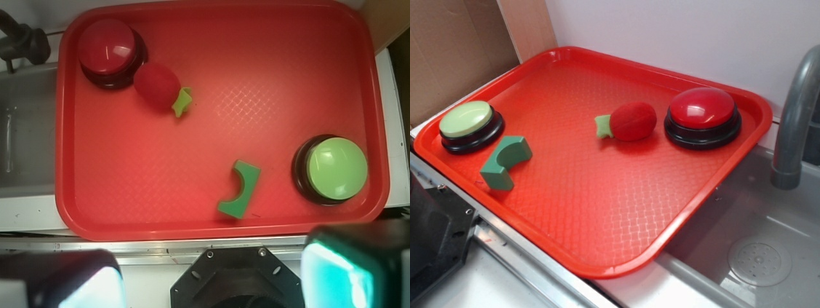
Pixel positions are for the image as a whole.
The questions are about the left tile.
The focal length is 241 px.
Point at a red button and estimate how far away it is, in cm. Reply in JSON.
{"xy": [105, 49], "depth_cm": 27.9}
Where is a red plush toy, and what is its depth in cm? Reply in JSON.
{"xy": [156, 84], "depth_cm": 27.3}
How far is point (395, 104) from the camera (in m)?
0.321
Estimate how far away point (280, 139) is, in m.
0.308
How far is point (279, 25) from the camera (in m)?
0.319
